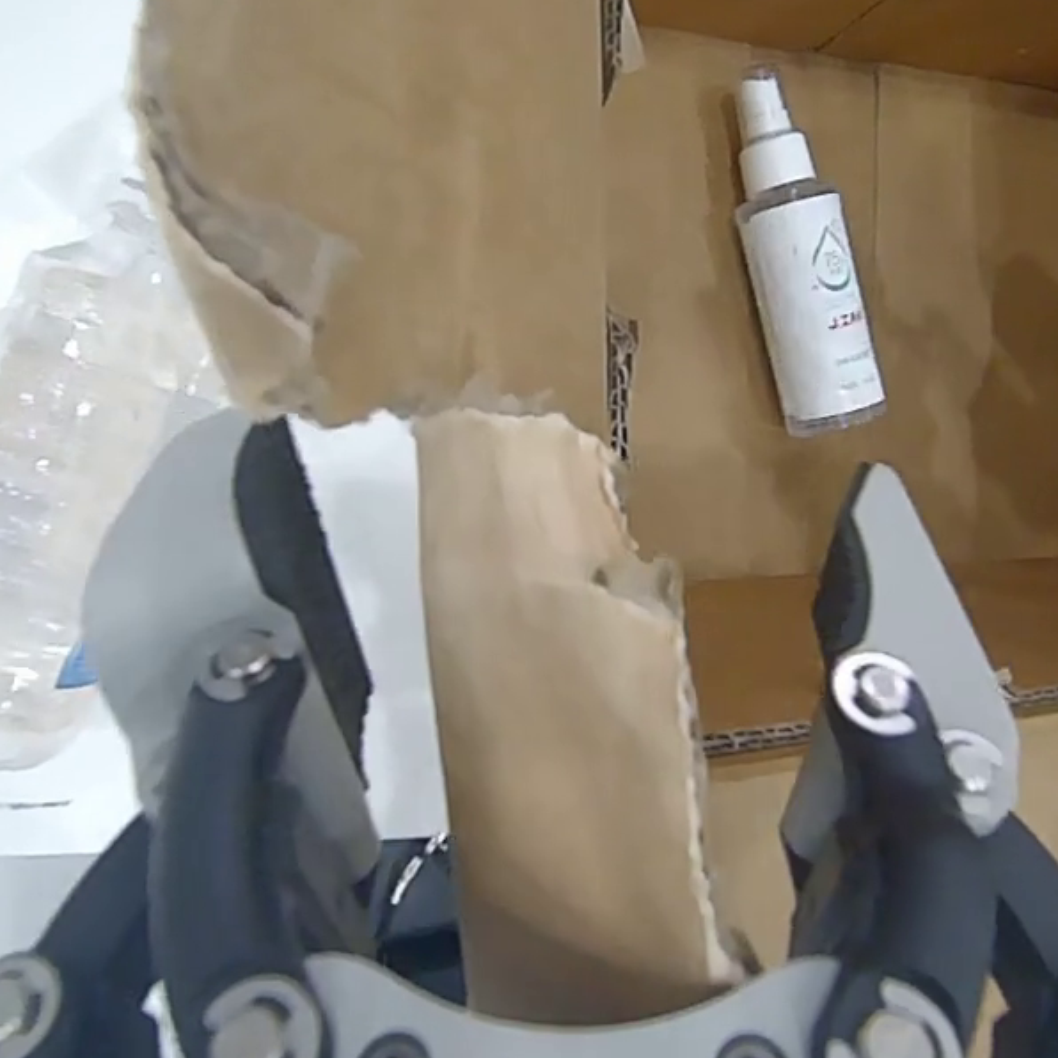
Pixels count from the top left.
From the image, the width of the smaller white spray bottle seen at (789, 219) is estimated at 40 mm.
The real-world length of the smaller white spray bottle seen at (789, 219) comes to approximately 149 mm.
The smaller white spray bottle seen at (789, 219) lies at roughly 335 mm from the camera.
